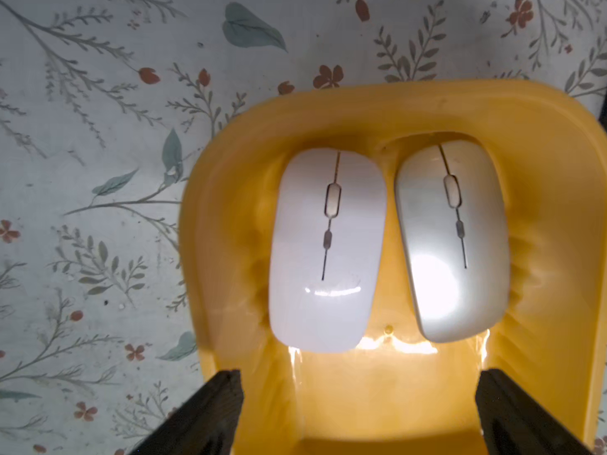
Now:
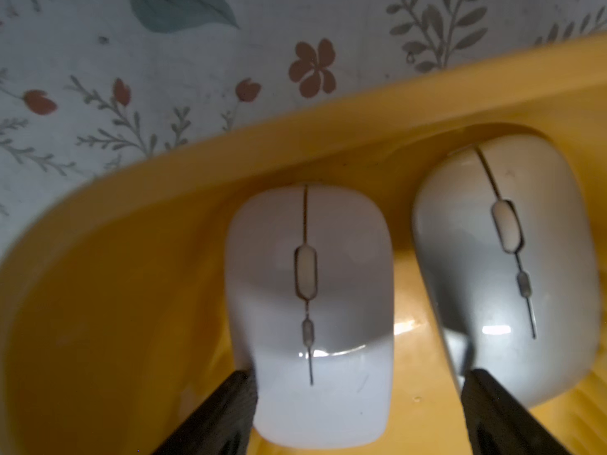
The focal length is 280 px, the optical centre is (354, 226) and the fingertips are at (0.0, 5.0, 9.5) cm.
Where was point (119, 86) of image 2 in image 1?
[203, 74]
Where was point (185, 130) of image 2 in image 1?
[240, 107]
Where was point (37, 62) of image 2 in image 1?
[155, 51]
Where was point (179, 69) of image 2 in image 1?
[244, 69]
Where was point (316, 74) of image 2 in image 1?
[330, 85]
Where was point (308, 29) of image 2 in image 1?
[328, 58]
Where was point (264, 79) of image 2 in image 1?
[297, 83]
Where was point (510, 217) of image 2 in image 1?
[454, 185]
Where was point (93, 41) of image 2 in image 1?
[193, 44]
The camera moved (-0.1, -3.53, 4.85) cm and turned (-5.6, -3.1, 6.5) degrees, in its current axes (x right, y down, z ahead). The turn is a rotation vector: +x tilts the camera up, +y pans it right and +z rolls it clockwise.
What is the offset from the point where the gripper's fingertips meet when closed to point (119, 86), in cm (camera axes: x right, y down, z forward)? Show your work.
In image 1: (203, 74)
Lens distortion: small
With the camera's turn undone = (203, 74) rotated by (5.6, 3.1, -6.5) degrees = (196, 60)
Shift in x = 196 - 119 = 77 px
Pixels from centre = 196 - 354 = -158 px
Depth = (focal length * move right - pixels from centre * move ahead) / shift = (280 * (-0.1) - (-158) * 4.85) / 77 = (-28 - (-766.3)) / 77 = 738.3 / 77 = 9.6 cm
Right of the camera ~ -8.1 cm
Down from the camera ~ -4.5 cm
Offset = (right, down, depth) - fingertips = (-8.1, -4.5, 9.6) - (0.0, 5.0, 9.5) = (-8.1, -9.5, 0.1) cm
If I closed now, would that point be between the fingertips? no
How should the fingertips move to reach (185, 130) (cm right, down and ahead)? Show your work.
In image 1: (240, 107)
Lens distortion: small
With the camera's turn undone = (240, 107) rotated by (5.6, 3.1, -6.5) degrees = (238, 90)
Shift in x = 238 - 185 = 53 px
Pixels from centre = 238 - 354 = -116 px
Depth = (focal length * move right - pixels from centre * move ahead) / shift = (280 * (-0.1) - (-116) * 4.85) / 53 = (-28 - (-562.6)) / 53 = 534.6 / 53 = 10.1 cm
Right of the camera ~ -6.1 cm
Down from the camera ~ -3.3 cm
Offset = (right, down, depth) - fingertips = (-6.1, -3.3, 10.1) - (0.0, 5.0, 9.5) = (-6.1, -8.3, 0.6) cm
If I closed now, would that point be between the fingertips? no
